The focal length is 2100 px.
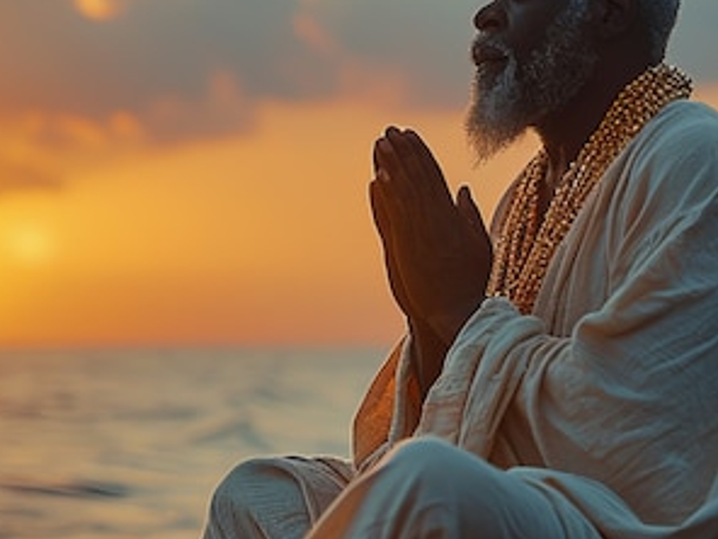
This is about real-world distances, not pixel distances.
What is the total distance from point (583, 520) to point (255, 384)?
229 feet

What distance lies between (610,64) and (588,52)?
70mm

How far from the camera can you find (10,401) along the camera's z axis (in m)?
58.9

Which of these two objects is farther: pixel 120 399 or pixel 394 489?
pixel 120 399

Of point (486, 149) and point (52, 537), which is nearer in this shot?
point (486, 149)

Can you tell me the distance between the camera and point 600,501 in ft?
14.0

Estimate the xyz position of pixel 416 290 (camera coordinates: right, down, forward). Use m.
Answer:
(0.13, 0.05, 4.98)

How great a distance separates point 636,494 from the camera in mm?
4427

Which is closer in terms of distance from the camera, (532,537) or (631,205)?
(532,537)

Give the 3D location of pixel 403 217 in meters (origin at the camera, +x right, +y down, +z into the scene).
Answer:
(0.10, -0.12, 4.95)

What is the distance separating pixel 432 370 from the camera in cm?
515

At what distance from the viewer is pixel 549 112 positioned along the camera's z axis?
514 centimetres

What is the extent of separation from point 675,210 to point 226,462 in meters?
30.6

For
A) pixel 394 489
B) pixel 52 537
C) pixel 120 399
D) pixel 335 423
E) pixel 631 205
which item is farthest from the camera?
pixel 120 399

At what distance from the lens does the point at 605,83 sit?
16.8 feet

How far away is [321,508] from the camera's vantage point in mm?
4910

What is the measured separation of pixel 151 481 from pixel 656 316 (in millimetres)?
26230

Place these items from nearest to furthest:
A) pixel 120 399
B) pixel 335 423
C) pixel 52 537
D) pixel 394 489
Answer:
pixel 394 489 → pixel 52 537 → pixel 335 423 → pixel 120 399

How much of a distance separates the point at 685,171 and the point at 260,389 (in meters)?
64.1

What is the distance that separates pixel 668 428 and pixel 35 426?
138ft

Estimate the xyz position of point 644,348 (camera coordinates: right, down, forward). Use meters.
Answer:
(0.60, 0.17, 4.48)

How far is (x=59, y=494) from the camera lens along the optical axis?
27968mm

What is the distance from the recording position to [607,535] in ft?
13.9
